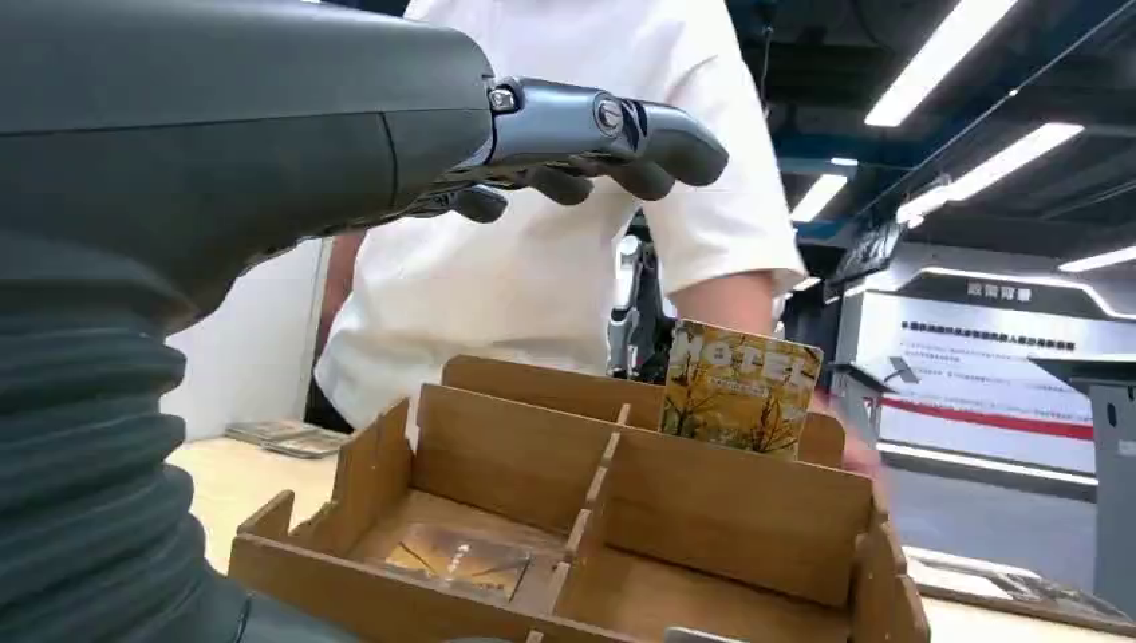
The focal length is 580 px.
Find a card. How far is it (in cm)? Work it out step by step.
Pixel: (738, 389)
Endpoints: (665, 374), (808, 405)
Size in pixels = √((808 - 665)² + (405 - 374)²) = 146 px
Actual size ≈ 5.4 cm
Distance = focal length × actual size / size in pixels = 580 × 5.4 / 146 = 21.5 cm
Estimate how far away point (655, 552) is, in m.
0.24
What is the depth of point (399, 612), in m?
0.16
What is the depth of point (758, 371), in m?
0.22
